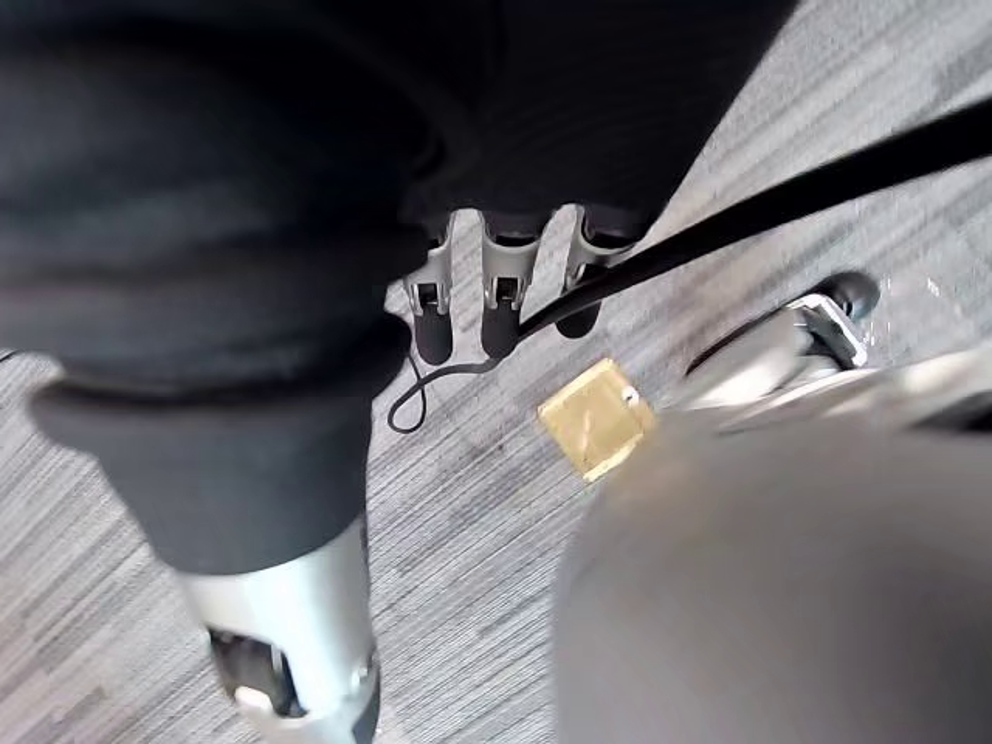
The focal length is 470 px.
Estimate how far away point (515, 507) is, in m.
0.573
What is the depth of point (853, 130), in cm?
50.9
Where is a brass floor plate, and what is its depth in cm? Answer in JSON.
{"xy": [592, 417], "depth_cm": 55.5}
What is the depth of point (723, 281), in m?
0.534
